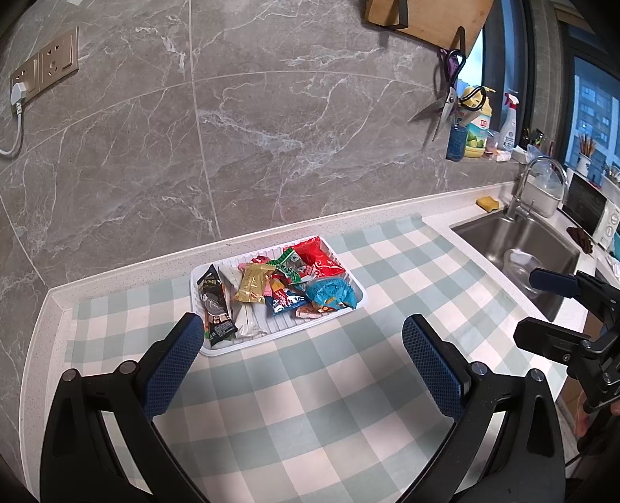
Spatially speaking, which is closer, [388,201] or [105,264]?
[105,264]

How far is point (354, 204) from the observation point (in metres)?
0.63

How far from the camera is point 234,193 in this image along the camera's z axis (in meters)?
0.47

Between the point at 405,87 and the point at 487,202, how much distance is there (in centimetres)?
74.5

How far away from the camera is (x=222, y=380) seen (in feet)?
1.09

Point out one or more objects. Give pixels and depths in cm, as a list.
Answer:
- checked cloth (310, 388): 33.3 cm
- white tray (359, 286): 46.3 cm

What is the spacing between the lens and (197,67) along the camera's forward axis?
0.29m

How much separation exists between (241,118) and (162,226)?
268 mm

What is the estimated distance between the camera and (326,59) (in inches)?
14.52

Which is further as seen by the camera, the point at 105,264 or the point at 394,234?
the point at 394,234

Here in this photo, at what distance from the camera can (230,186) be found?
1.502ft

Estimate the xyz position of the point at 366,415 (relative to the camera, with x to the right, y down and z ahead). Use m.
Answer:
(0.083, 0.239, 0.288)

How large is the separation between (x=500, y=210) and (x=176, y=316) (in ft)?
4.39

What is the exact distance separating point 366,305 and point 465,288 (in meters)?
0.26

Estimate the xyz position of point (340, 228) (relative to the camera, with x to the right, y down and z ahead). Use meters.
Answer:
(0.080, -0.059, 0.632)

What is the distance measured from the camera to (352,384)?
13.06 inches

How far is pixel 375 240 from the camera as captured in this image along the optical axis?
64.9cm

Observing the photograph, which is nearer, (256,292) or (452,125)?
(256,292)
